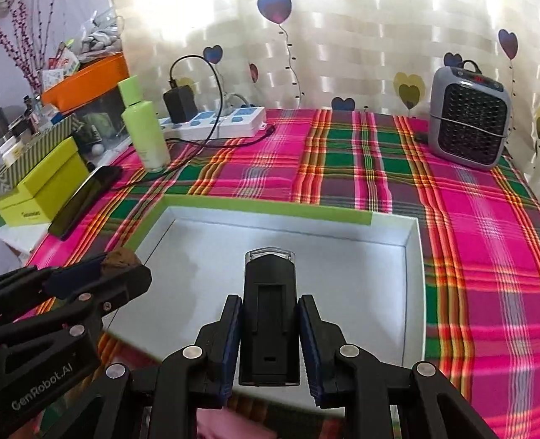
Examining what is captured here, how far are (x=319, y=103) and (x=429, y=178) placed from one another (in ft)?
0.90

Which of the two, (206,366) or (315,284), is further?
(315,284)

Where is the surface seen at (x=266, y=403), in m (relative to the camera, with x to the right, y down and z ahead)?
(-0.002, 0.116, 0.132)

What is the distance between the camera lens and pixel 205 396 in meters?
0.06

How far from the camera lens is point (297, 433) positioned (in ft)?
0.38

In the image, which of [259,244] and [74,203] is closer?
[259,244]

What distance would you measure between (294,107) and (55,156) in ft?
1.56

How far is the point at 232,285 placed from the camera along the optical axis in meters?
0.20

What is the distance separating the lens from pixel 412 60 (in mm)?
351

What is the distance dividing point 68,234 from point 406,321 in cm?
42.0

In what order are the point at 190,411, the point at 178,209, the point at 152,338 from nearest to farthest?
the point at 190,411 → the point at 152,338 → the point at 178,209

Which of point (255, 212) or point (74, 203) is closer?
point (255, 212)

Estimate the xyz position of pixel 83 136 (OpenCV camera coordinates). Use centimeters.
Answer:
(-45.6, -21.4, 48.7)

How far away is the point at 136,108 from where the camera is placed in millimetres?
300

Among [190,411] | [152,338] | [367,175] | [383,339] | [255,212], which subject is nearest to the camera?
[190,411]

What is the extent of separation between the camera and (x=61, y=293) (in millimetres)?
115

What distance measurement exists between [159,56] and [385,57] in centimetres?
48.2

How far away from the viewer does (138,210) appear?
0.30 metres

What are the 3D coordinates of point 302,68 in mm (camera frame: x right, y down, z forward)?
(61, -287, 425)

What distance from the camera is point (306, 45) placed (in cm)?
38.7

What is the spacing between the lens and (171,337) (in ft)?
0.57

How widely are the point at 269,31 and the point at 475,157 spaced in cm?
40.0

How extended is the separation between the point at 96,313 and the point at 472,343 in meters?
0.24
